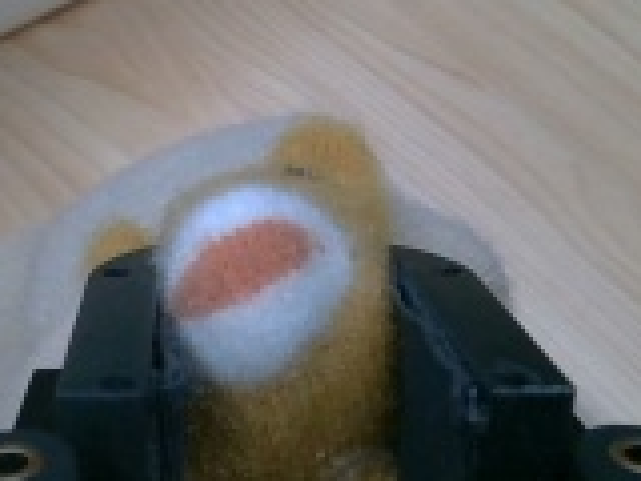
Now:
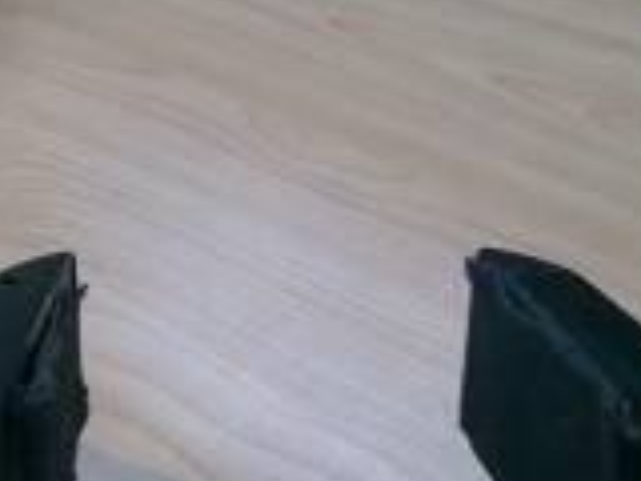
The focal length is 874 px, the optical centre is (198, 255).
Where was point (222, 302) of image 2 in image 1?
hidden
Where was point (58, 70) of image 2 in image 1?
[349, 36]
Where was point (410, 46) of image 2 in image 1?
out of view
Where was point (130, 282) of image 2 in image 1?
hidden
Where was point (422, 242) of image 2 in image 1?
out of view
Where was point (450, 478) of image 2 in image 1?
out of view
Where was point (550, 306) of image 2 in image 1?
on the gripper
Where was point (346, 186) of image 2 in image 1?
out of view
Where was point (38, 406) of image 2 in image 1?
on the gripper
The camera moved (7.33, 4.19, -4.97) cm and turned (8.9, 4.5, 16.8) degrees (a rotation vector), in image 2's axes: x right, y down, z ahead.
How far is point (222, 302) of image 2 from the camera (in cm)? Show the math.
Same point in image 1: hidden, so can't triangulate
Depth ≈ 28.0 cm
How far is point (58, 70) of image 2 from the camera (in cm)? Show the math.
Same point in image 1: (349, 36)
Lens distortion: small
With the camera's turn undone = (349, 36) rotated by (-8.9, -4.5, -16.8) degrees = (229, 152)
Parallax in x = 229 − 58 = 171 px
Pixels from centre = 229 − 198 = 31 px
Depth = (focal length × move right − pixels from centre × move ahead) ÷ parallax = (874 × 7.33 − 31 × (-4.97)) ÷ 171 = (6406.42 − (-154.07)) ÷ 171 = 6560.49 ÷ 171 = 38.4 cm
